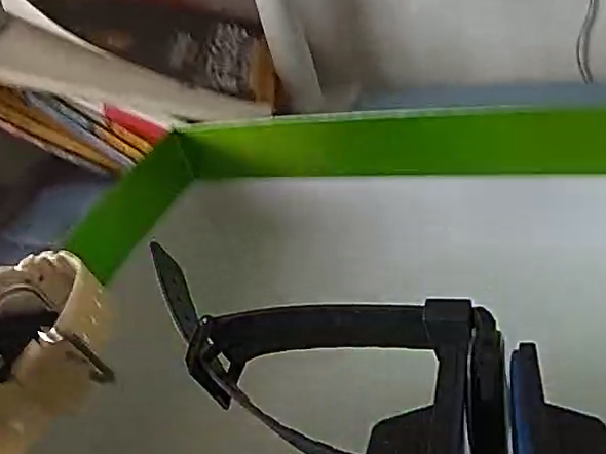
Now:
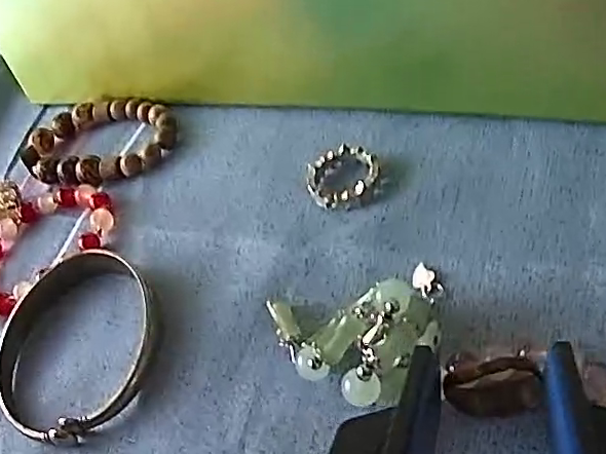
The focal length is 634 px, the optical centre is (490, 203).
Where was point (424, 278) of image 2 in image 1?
out of view
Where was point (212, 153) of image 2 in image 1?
out of view
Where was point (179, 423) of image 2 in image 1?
out of view
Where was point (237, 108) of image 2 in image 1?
out of view
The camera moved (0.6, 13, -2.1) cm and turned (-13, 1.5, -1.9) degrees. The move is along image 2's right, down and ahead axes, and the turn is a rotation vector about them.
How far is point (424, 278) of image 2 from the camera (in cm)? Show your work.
Same point in image 1: out of view, so can't triangulate
Depth by eye: about 15.6 cm
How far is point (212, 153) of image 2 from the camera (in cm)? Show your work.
Same point in image 1: out of view, so can't triangulate
Depth by eye: about 20.1 cm
